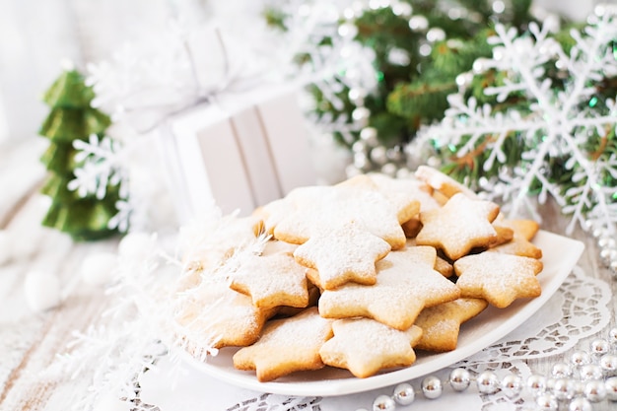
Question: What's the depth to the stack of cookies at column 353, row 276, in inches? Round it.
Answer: 23 inches

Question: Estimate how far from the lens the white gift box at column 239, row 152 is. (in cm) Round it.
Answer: 75 centimeters

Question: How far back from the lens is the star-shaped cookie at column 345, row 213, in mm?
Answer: 631 millimeters

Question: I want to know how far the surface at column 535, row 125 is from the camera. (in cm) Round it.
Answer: 71 centimeters

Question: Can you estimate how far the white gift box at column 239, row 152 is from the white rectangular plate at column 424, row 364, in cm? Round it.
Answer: 25 centimeters

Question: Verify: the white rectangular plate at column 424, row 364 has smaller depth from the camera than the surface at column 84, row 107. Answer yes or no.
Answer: yes

